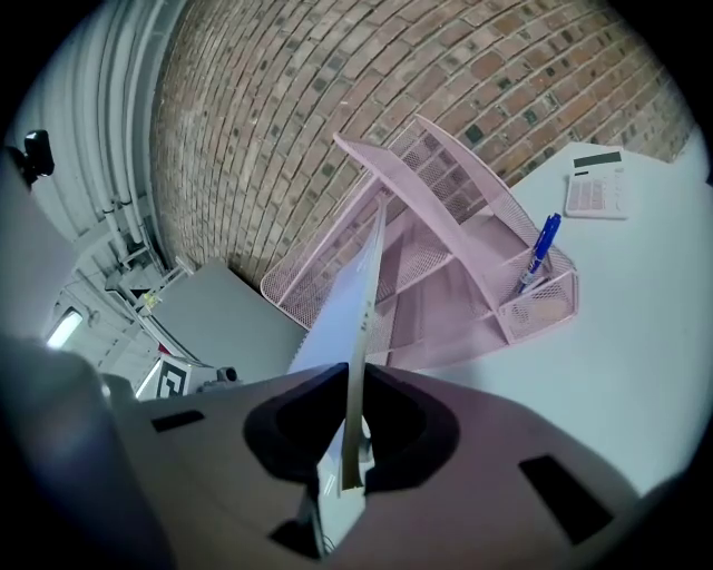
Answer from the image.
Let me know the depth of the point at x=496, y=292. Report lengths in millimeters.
Approximately 147 millimeters.
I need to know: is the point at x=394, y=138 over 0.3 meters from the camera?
Yes.
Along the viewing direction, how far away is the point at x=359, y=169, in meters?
Somewhere near 0.442 meters.
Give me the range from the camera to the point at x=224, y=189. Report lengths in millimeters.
Depth: 600 millimeters.
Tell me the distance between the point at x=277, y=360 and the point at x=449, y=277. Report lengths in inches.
Close to 36.1 inches.
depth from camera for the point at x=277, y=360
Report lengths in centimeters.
Maybe 80.9 centimeters.
